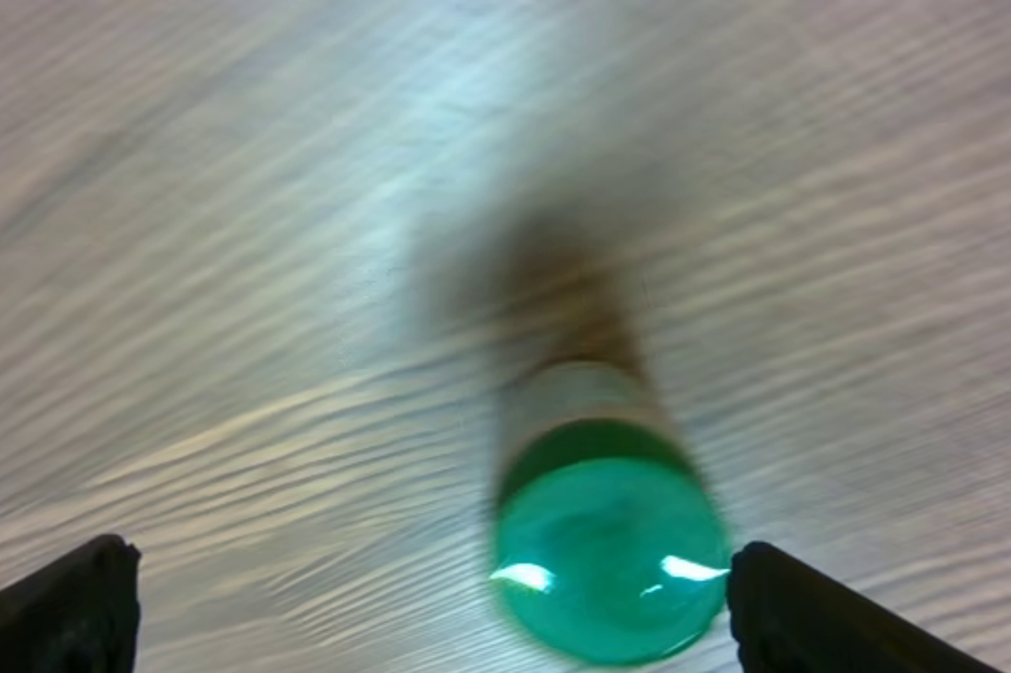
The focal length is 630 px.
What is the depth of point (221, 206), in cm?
23.3
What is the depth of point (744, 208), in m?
0.215
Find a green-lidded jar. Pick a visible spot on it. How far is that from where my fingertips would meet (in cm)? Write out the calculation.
Where the fingertips would meet: pixel (448, 572), depth ≈ 9.5 cm
Green-lidded jar: pixel (612, 541), depth ≈ 15.2 cm
Forward = object depth − fingertip depth = 15.2 − 9.5 = 5.7 cm
Right of the fingertips ≈ 4.0 cm
Down from the fingertips ≈ 1.3 cm
Total distance = √(forward² + right² + down²) = √(5.7² + 4.0² + 1.3²) = 7.1 cm
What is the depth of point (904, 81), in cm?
20.0
